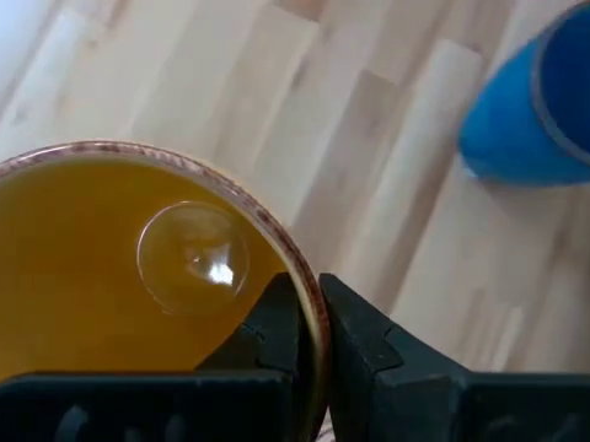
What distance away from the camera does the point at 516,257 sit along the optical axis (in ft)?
0.96

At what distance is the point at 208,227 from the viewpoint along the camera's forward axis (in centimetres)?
14.6

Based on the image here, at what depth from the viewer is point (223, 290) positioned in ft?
0.49

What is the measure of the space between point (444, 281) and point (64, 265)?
246 millimetres

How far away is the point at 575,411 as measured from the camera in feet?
0.12

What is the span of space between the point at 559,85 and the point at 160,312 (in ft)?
0.88

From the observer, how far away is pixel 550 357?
288 mm

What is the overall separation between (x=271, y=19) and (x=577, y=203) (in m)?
0.26

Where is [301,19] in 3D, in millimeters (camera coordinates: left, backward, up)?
(-5, -298, 151)

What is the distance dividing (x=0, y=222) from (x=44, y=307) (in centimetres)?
3.2

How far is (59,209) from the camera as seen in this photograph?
0.11m

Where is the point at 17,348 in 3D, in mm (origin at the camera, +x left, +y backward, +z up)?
(77, -106, -35)

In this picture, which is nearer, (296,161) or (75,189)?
(75,189)

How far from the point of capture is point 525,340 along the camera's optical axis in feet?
0.94

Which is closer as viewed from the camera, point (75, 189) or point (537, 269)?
point (75, 189)

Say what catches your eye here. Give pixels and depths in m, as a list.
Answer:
- yellow mug (89, 289): 0.126 m

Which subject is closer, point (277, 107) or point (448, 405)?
point (448, 405)

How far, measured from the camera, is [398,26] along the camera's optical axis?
30.4 cm
